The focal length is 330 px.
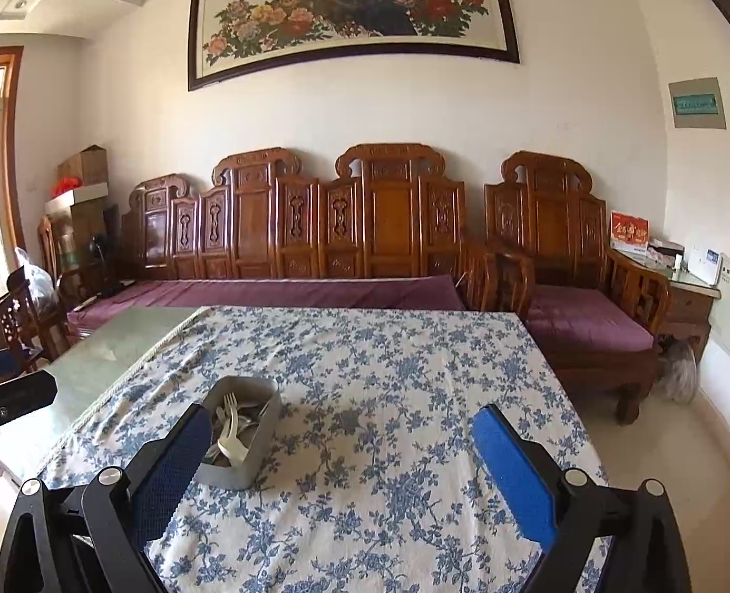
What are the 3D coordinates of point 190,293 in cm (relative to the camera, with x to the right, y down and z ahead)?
(-86.9, -2.4, 145.9)

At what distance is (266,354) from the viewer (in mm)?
719

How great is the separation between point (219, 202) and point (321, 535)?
1.711m

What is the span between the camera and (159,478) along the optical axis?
67 millimetres

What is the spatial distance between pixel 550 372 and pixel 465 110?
1.314 meters

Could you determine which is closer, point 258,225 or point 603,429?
point 603,429

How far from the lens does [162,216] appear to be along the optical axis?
66.04 inches

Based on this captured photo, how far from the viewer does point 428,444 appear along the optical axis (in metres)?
0.462

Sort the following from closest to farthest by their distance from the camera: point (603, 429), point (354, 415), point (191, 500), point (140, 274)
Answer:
point (191, 500)
point (354, 415)
point (603, 429)
point (140, 274)

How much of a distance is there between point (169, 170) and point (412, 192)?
1457 millimetres

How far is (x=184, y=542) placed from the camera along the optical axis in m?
0.274

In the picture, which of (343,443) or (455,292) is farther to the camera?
(455,292)

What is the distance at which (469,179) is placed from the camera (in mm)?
1479

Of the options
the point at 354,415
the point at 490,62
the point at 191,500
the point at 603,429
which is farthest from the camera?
the point at 490,62

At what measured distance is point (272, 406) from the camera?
494mm

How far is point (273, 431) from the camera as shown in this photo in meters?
0.490

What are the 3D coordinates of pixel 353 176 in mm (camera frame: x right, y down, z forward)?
(-48, -584, 1510)

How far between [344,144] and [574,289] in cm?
132.6

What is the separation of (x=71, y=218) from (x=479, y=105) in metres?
2.422

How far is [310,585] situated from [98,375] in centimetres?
73.1

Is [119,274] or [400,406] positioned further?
[119,274]

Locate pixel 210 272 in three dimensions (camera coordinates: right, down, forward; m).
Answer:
(-0.865, -0.143, 1.675)

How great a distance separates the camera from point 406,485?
38.9cm
